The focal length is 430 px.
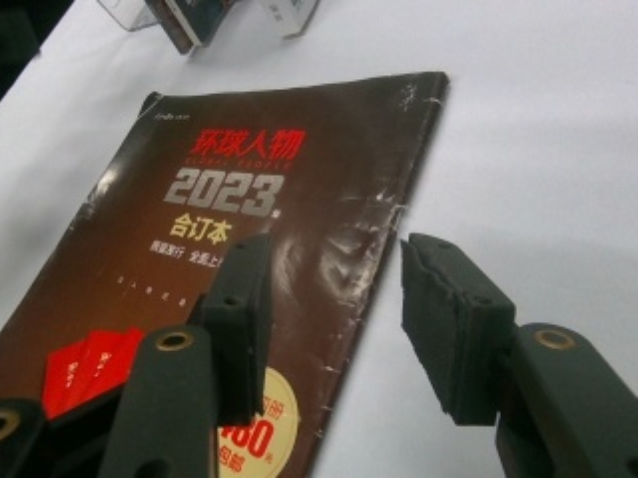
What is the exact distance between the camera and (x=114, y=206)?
26.1cm

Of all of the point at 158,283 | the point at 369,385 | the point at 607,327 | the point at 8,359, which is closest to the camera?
the point at 607,327

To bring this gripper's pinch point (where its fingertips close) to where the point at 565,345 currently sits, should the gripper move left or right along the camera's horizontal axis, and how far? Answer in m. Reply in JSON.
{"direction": "right", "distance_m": 0.034}

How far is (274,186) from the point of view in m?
0.21

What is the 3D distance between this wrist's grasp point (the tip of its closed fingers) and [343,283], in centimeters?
5.6

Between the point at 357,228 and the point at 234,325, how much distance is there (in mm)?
111

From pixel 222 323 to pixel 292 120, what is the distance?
173mm

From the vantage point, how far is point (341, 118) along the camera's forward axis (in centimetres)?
21.0

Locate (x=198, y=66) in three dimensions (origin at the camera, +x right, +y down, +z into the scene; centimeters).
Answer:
(-8.7, -12.4, 30.8)

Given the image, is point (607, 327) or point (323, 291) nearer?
point (607, 327)

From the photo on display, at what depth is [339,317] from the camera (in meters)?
0.16

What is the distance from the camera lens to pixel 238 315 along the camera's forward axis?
71 millimetres

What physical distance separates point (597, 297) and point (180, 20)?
0.29 m

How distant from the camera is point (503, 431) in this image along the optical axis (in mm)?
72

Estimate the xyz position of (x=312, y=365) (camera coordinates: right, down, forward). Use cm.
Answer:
(-0.3, 4.6, 15.8)

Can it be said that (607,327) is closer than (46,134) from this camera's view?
Yes

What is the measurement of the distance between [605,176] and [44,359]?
26.8 cm

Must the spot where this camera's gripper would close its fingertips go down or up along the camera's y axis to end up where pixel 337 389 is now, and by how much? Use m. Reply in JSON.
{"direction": "down", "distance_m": 0.046}

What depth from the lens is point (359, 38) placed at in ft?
0.78

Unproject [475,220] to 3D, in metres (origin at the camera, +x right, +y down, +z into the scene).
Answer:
(0.057, -0.007, 0.161)

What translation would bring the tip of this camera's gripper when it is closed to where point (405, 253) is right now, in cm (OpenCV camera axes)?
(1.6, -0.3, -1.2)

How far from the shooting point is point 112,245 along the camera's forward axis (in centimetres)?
24.5

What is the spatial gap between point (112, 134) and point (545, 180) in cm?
29.4

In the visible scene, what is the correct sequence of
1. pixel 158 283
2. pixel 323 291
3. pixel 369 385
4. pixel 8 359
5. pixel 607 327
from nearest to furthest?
pixel 607 327 → pixel 369 385 → pixel 323 291 → pixel 158 283 → pixel 8 359

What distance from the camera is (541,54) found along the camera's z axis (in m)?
0.18

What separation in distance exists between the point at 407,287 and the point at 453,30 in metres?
0.16

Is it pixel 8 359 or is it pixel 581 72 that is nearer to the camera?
pixel 581 72
